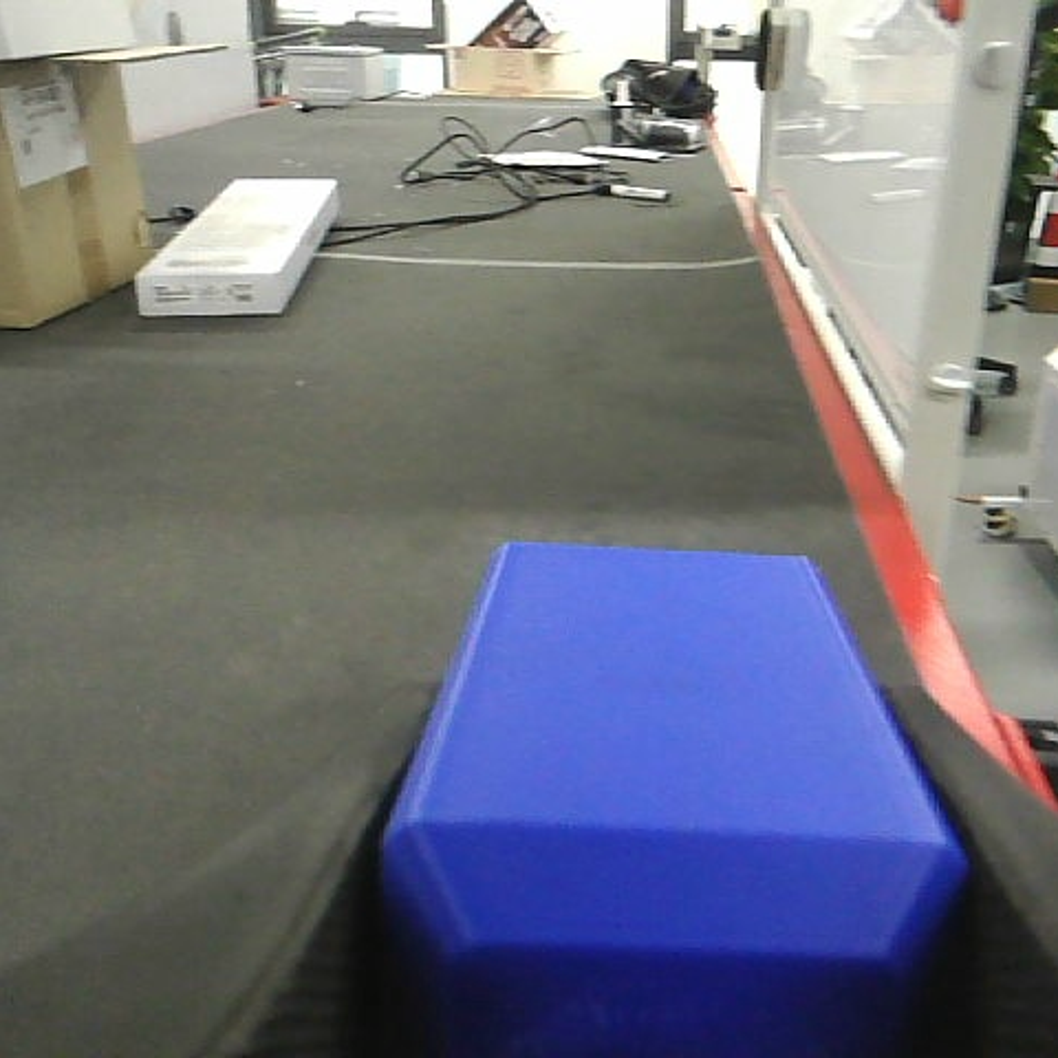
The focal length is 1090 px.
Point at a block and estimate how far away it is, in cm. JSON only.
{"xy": [666, 770], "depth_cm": 9.2}
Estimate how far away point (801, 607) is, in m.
0.12
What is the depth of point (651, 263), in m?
1.40
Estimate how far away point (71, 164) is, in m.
1.13
